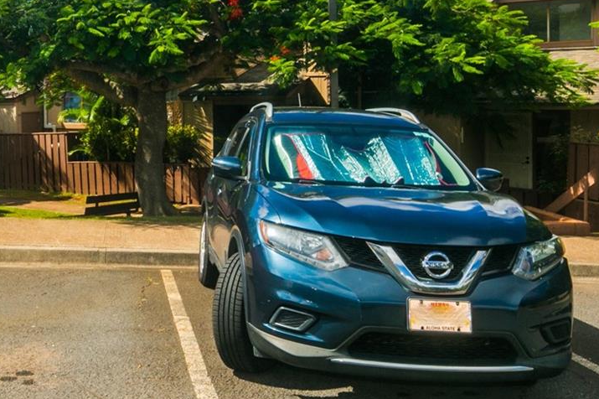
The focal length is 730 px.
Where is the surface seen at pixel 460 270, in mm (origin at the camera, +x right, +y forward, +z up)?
(847, 4286, -368)

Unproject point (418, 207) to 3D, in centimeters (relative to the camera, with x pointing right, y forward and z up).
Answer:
(69, 466, -3)

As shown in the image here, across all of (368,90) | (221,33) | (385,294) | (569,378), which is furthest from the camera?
(368,90)

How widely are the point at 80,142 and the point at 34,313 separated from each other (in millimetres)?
13305

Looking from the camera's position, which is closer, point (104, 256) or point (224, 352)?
point (224, 352)

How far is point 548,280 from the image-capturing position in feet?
14.7

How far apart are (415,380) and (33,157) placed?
17.3 m

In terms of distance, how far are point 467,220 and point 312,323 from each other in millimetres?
1097

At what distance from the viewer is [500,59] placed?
553 inches

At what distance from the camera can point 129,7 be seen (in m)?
11.8

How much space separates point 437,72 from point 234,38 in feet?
11.9

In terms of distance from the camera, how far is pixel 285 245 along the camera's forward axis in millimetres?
4366

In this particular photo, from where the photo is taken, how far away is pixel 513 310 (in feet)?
14.1

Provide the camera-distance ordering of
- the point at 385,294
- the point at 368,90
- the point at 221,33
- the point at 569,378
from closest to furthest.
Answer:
the point at 385,294 < the point at 569,378 < the point at 221,33 < the point at 368,90

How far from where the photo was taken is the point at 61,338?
552cm

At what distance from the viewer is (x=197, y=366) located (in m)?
5.12

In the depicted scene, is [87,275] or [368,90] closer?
[87,275]

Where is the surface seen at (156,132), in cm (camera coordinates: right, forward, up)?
(-294, 1480, 138)

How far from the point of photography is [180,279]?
802cm

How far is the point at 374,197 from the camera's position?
15.8 feet

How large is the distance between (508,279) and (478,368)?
509 millimetres

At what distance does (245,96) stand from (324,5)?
6.13 metres
